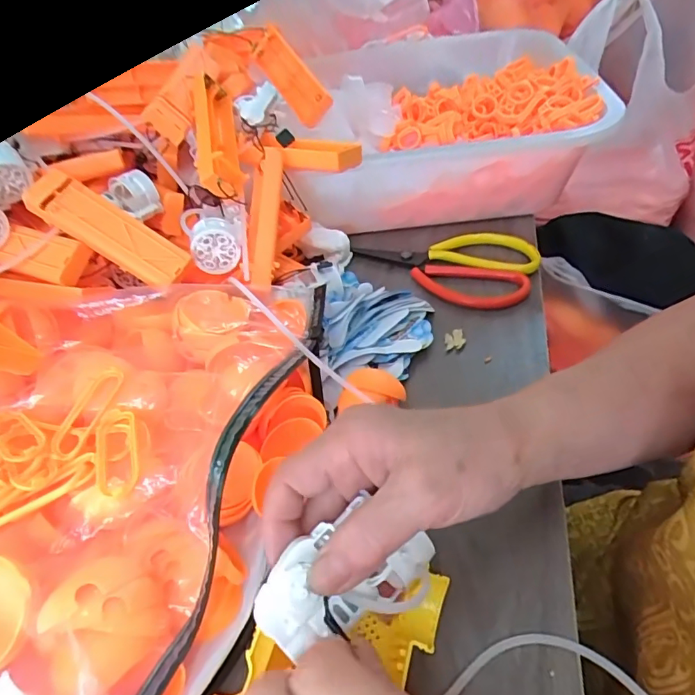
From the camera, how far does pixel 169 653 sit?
0.658 feet

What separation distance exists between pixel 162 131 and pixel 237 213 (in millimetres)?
82

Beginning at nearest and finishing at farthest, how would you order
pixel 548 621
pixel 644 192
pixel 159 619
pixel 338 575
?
pixel 338 575 → pixel 159 619 → pixel 548 621 → pixel 644 192

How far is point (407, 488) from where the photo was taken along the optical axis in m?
0.18

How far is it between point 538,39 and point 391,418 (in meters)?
0.57

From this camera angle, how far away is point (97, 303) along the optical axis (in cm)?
31.9

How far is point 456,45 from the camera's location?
1.991 ft

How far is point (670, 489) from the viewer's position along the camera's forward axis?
322mm

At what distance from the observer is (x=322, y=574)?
0.613 ft

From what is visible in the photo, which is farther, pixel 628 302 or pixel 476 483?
pixel 628 302

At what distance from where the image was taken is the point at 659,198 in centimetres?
72.6

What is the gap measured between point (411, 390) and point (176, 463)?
15.8cm

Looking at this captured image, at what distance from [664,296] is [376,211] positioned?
0.41 m

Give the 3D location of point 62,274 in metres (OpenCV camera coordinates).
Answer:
(-0.186, -0.048, 0.324)

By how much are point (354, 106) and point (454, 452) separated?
0.38 metres

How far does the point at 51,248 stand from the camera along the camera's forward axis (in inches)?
12.96

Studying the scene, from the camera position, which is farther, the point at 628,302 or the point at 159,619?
the point at 628,302

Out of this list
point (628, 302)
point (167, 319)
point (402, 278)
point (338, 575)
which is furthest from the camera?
point (628, 302)

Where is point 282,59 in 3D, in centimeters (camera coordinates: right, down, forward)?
(-5.9, -25.9, 44.8)

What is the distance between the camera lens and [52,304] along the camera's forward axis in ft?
1.07

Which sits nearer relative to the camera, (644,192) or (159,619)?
(159,619)

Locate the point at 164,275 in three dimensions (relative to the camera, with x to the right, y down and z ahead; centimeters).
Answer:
(-12.1, -4.8, 33.0)

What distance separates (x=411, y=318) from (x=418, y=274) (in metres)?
0.05
